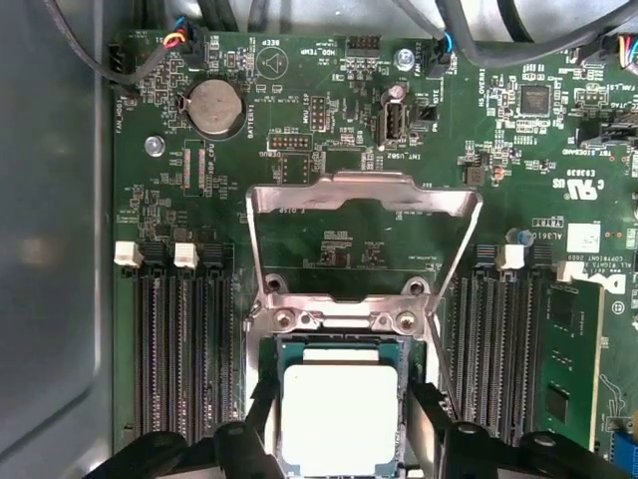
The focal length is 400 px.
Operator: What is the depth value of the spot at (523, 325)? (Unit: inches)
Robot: 6.1 in.
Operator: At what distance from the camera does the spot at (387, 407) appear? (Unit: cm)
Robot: 14.6 cm.
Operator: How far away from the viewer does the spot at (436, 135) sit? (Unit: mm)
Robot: 156 mm.
